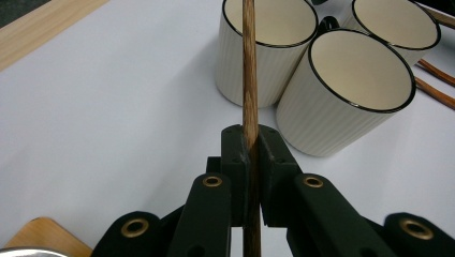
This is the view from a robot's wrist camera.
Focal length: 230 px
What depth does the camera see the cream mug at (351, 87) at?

24.6 cm.

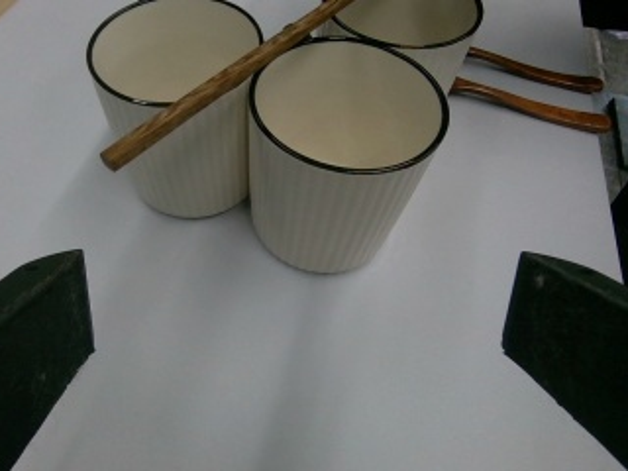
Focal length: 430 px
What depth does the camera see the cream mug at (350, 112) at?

24.2 cm.

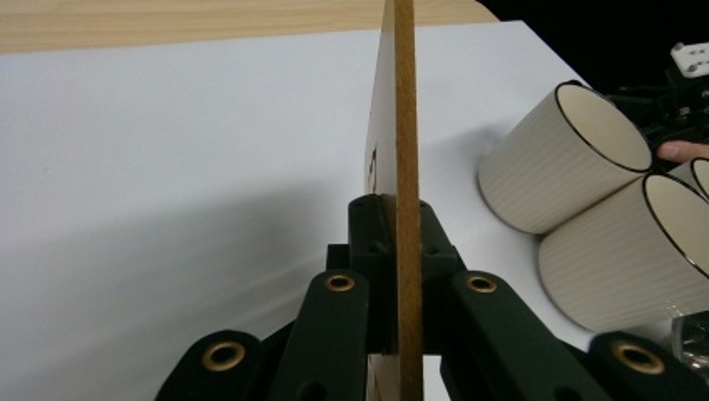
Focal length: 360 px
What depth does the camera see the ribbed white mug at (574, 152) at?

24.1 cm.

